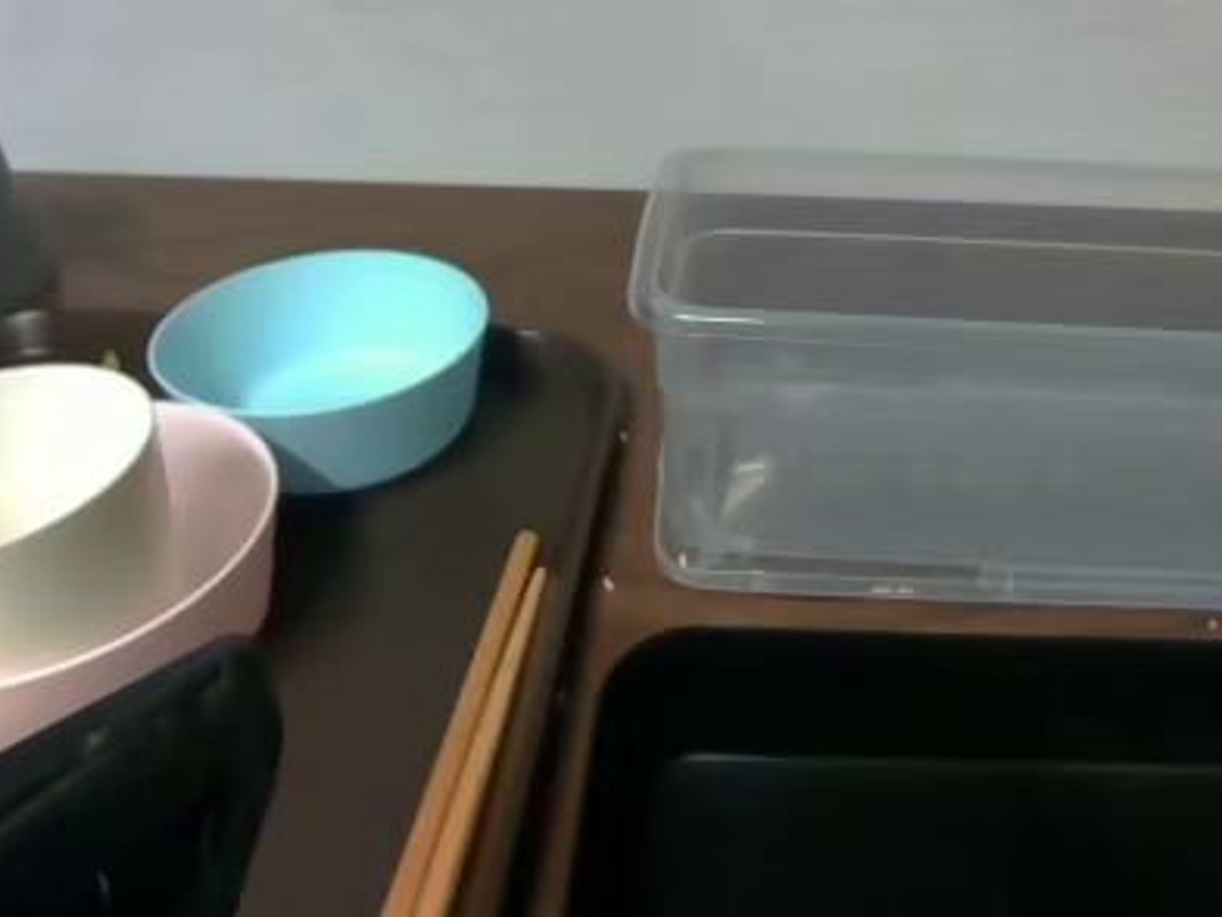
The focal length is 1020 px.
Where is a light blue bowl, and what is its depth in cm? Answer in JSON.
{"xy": [322, 344], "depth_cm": 42.9}
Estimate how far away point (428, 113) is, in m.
0.612
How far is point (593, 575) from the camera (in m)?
0.345
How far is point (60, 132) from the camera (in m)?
0.617
